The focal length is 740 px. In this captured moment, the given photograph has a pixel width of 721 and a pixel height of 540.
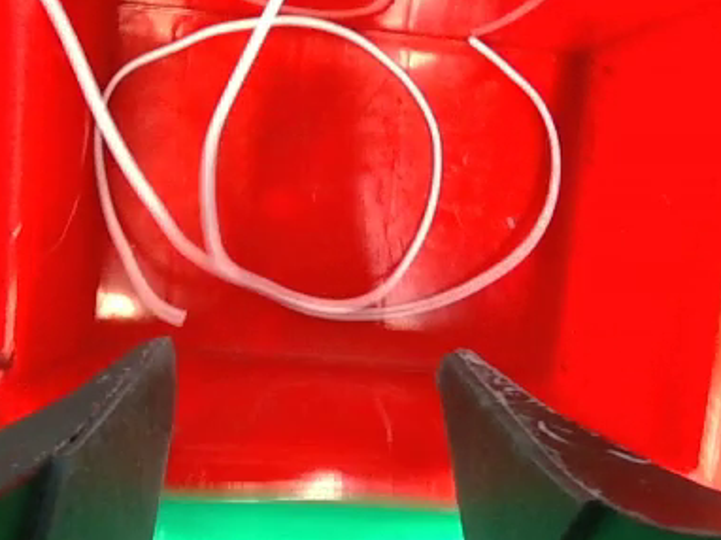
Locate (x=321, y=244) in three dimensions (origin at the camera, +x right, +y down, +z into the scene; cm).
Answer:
(-1.2, -0.7, 21.8)

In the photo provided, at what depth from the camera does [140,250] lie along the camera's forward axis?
0.693 feet

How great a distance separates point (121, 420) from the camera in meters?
0.10

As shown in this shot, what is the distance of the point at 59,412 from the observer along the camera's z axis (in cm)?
9.9

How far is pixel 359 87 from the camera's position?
0.702 feet

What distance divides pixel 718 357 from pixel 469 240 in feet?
0.28

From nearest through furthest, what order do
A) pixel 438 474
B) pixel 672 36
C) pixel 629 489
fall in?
pixel 629 489, pixel 438 474, pixel 672 36

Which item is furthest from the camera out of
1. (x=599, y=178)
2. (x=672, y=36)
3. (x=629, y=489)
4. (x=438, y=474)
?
(x=599, y=178)

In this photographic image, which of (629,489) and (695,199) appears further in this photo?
(695,199)

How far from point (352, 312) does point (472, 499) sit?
10.9 centimetres

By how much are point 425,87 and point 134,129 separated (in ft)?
0.28

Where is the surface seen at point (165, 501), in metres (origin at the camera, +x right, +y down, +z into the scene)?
(-0.038, 0.045, 0.141)

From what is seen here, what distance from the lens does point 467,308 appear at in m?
0.23

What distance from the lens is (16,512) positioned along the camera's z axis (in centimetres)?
7.0

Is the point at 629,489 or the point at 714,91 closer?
the point at 629,489

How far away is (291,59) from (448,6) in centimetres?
4.9

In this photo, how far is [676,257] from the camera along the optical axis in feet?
0.56

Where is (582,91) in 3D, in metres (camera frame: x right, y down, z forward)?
(0.065, -0.052, 0.220)

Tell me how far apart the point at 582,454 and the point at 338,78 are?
0.486 feet

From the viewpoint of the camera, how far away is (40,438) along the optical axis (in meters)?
0.09

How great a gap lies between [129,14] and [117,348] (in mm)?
96

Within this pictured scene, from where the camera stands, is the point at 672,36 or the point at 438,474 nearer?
the point at 438,474

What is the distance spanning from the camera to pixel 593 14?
18.1 cm
